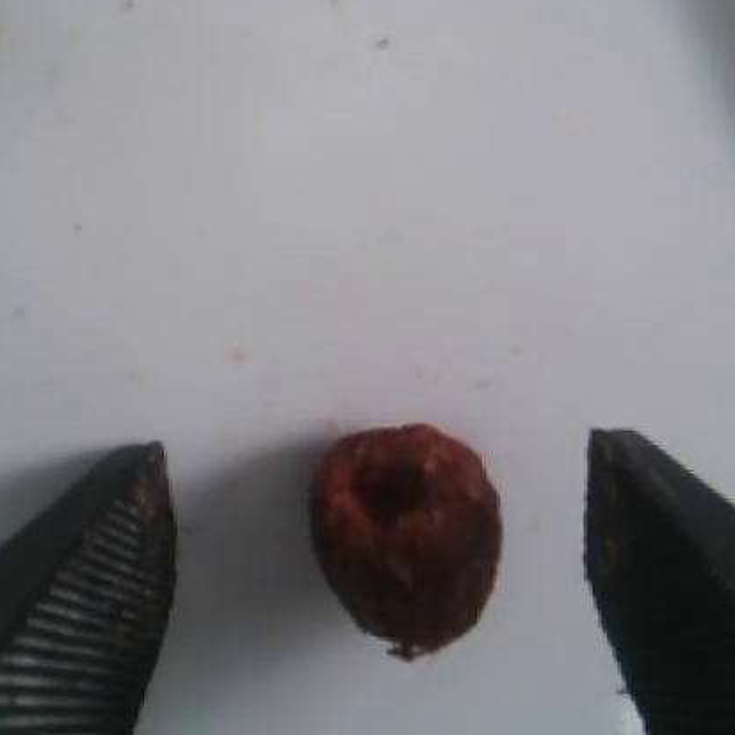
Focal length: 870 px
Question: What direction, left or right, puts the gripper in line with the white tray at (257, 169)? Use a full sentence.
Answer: Relative to the gripper, the white tray at (257, 169) is on the left.

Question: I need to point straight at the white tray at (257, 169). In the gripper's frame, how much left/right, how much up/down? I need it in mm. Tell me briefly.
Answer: Go 16mm to the left and 44mm up.

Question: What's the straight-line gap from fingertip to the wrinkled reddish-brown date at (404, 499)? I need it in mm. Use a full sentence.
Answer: The wrinkled reddish-brown date at (404, 499) is located 11mm from the end effector's fingertips.

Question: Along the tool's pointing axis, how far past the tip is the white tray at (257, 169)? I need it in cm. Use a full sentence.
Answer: The along-axis distance from the fingertips to the white tray at (257, 169) works out to 1cm.

